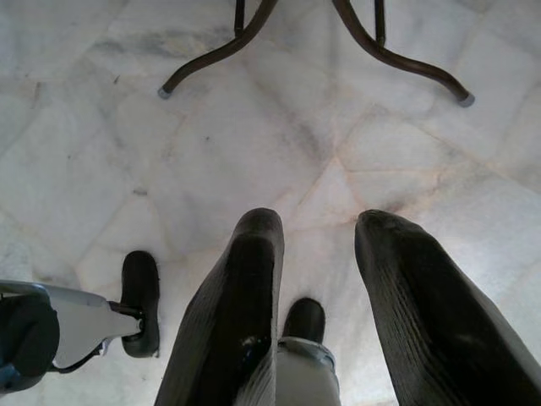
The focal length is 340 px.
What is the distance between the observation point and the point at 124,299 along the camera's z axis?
2.141ft

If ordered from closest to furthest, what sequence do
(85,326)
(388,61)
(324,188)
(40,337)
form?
(40,337) < (85,326) < (388,61) < (324,188)

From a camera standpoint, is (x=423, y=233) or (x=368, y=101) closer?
(x=423, y=233)

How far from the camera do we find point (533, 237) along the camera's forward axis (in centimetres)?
63.3

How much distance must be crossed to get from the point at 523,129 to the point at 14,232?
1.093 meters

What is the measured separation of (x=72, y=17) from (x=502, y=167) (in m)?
1.078

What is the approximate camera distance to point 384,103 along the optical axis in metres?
0.722

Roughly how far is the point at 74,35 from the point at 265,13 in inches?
23.53

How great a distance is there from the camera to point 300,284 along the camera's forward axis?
65.3 cm

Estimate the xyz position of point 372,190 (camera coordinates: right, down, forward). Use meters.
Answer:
(0.205, -0.016, 0.683)

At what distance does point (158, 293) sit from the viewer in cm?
68.2

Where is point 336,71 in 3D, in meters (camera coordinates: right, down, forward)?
(0.146, -0.281, 0.751)

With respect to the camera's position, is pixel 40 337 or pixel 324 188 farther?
pixel 324 188

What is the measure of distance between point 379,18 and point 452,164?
0.313m

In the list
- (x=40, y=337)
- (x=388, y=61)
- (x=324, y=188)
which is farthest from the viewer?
(x=324, y=188)

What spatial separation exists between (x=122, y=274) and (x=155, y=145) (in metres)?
0.285

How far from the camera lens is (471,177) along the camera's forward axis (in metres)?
0.669

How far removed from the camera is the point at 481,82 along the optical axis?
28.03 inches

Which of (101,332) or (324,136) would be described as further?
(324,136)

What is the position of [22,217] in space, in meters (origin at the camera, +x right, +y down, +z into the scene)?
(-0.550, 0.042, 0.758)

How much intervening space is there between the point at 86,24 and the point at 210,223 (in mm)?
631

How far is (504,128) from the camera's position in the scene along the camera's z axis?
685 millimetres

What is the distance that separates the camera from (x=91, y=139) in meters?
0.783
